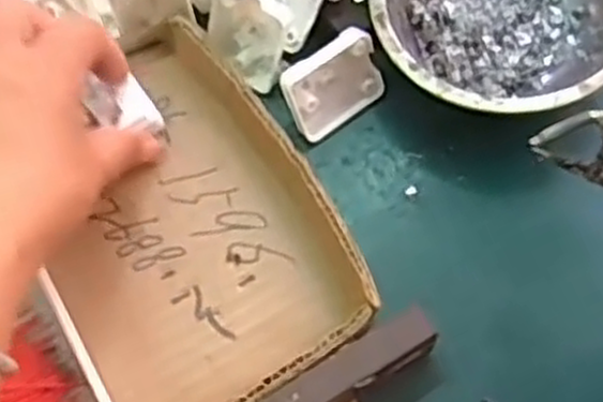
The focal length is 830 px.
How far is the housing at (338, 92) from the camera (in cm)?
39.4
